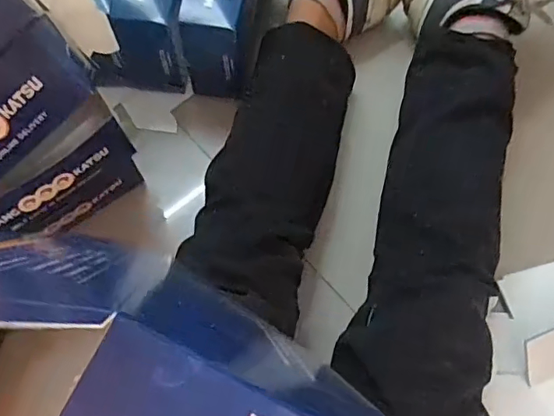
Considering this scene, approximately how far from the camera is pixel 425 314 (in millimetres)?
430

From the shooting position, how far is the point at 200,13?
57.2cm

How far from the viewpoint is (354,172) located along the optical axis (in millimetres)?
595

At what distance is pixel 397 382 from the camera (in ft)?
1.335

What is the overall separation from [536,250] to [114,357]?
2.432ft

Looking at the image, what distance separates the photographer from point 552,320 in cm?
53.7

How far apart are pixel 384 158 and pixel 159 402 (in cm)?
51.5

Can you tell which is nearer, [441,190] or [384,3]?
[441,190]

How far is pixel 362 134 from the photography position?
0.616 metres

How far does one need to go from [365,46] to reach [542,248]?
1.177 ft

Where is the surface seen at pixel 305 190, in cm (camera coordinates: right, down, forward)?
(2.8, -1.4, 52.7)

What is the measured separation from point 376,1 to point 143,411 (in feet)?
2.107

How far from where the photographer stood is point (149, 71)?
0.635 m

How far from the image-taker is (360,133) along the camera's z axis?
61.9 centimetres

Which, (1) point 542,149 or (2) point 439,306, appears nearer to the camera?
(2) point 439,306

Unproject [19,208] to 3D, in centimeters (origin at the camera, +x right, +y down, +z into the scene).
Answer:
(-23.7, 0.2, 48.4)

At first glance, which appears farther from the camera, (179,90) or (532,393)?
(179,90)

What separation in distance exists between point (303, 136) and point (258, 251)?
0.432 ft

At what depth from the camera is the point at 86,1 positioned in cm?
56.2

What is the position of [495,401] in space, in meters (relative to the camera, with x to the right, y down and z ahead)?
(0.209, 0.186, 0.497)

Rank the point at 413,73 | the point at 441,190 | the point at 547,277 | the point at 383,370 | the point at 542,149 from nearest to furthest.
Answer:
the point at 383,370 < the point at 441,190 < the point at 547,277 < the point at 413,73 < the point at 542,149

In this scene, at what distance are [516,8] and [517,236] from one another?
0.293 metres

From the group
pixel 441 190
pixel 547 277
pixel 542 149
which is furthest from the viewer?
pixel 542 149
